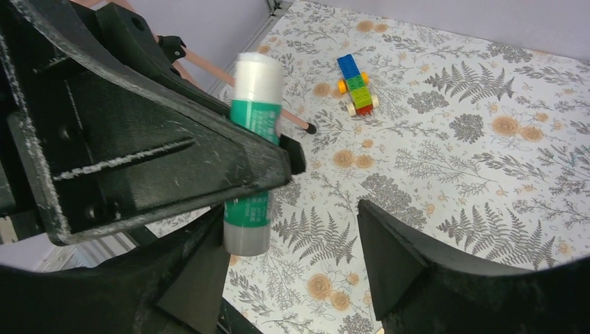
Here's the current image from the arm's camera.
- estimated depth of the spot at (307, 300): 0.50 m
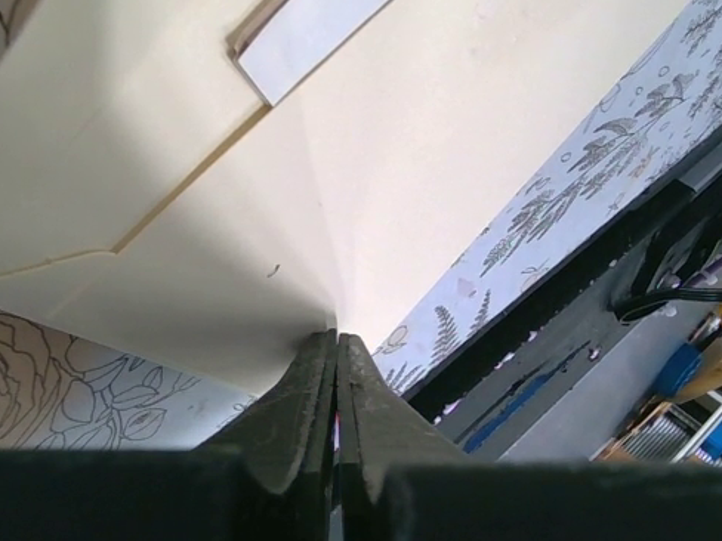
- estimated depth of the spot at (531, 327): 0.27 m
